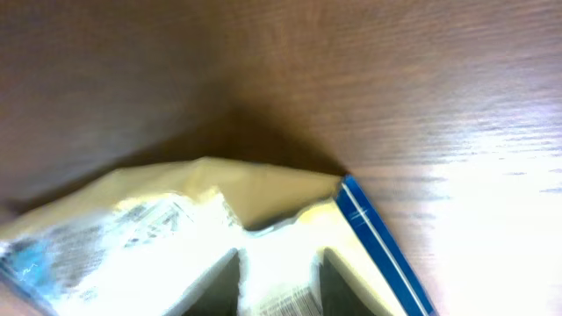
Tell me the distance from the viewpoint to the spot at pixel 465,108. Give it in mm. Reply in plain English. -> The z-distance from the camera to the spot at pixel 465,108 is 102 mm.
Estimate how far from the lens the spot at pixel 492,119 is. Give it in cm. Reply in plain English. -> The camera sees the spot at pixel 492,119 at a depth of 10.2 cm.
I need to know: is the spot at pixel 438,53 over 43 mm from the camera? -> yep
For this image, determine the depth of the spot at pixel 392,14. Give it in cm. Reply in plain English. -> From where the picture was taken, the spot at pixel 392,14 is about 9.2 cm away.
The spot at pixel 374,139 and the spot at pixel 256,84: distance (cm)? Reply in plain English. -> The spot at pixel 256,84 lies at a distance from the spot at pixel 374,139 of about 5.1 cm.
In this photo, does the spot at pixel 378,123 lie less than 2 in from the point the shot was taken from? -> nope
